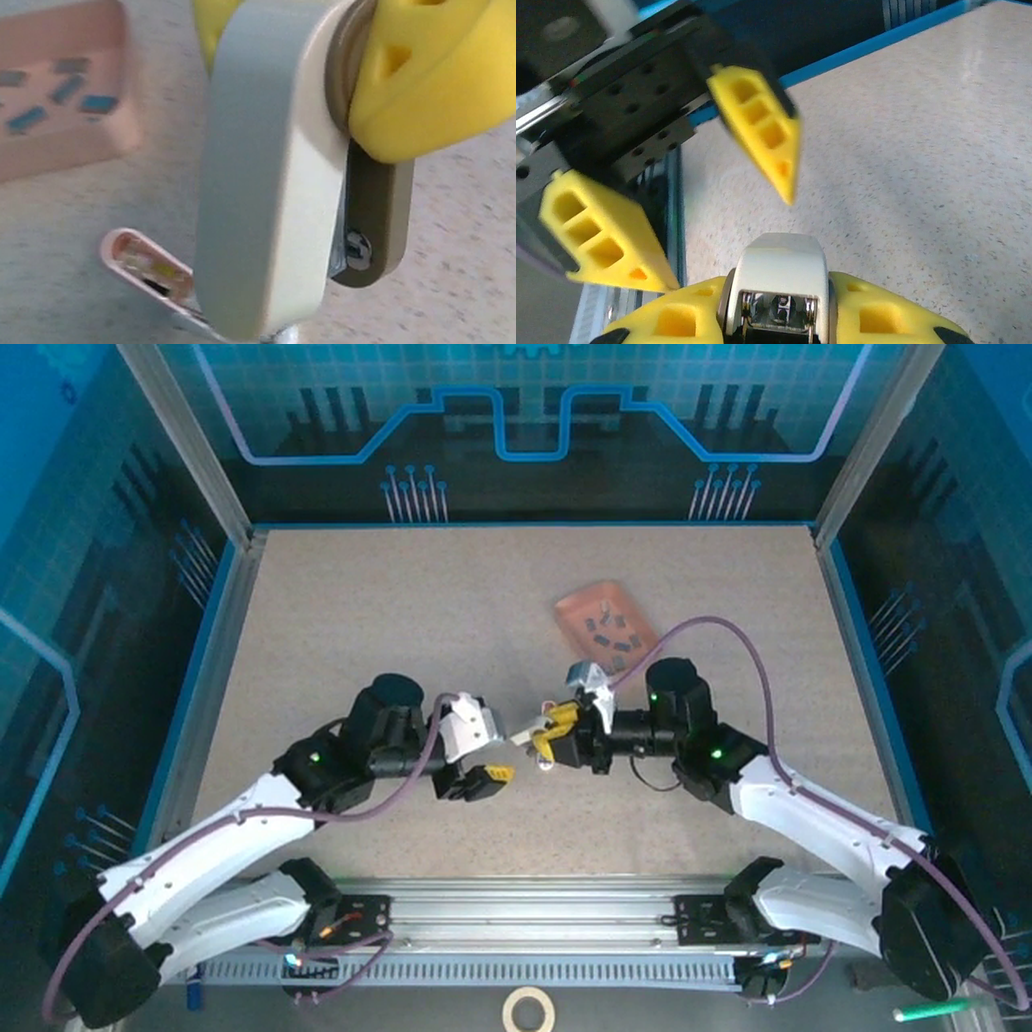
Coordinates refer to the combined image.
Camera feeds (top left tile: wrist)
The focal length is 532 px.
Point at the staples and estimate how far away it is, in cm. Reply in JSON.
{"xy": [26, 120], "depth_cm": 39.2}
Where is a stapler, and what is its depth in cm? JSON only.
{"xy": [259, 179], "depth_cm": 8.7}
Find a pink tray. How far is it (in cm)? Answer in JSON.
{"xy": [26, 168], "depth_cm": 35.9}
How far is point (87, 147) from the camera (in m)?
0.354
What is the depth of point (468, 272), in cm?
30.3
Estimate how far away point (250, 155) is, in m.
0.087
